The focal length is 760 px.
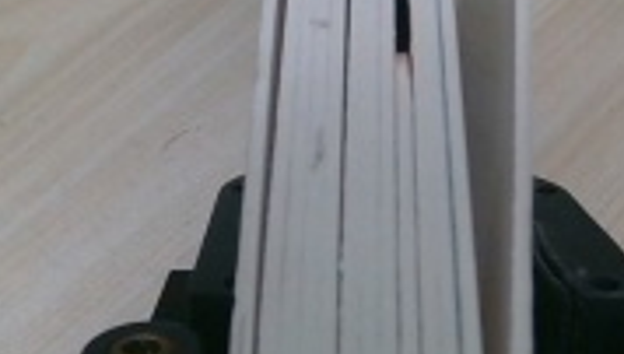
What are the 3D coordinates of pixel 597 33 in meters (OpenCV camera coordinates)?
(0.088, -0.044, 0.235)

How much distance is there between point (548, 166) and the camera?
0.683 ft

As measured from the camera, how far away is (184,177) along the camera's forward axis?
204 mm

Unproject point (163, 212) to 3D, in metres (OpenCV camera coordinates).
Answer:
(-0.039, 0.009, 0.198)

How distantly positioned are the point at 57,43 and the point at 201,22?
0.043 meters

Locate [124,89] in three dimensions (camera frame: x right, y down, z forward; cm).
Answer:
(-5.4, -2.5, 21.9)

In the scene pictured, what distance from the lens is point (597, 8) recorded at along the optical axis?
0.788 ft

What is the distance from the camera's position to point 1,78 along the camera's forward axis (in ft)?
0.722

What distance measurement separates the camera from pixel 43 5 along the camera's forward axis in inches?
9.29

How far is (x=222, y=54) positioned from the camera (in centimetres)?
22.7

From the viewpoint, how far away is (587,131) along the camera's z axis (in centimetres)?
21.5

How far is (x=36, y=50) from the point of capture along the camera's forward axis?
22.6 centimetres

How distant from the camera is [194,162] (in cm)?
20.6
